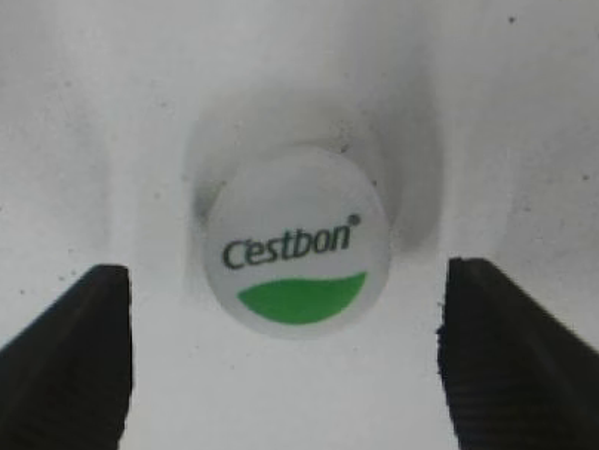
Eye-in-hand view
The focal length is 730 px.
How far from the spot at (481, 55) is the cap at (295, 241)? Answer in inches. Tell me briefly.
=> About 1.6 in, straight-line.
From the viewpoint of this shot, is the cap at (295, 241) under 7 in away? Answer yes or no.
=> Yes
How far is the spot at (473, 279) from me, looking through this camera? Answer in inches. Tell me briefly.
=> The spot at (473, 279) sits about 4.3 in away.
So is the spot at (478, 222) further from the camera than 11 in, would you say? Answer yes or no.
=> No
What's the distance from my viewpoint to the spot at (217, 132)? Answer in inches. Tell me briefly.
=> Roughly 4.6 in.
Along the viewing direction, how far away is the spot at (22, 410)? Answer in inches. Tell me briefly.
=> The camera is 3.1 in from the spot at (22, 410).
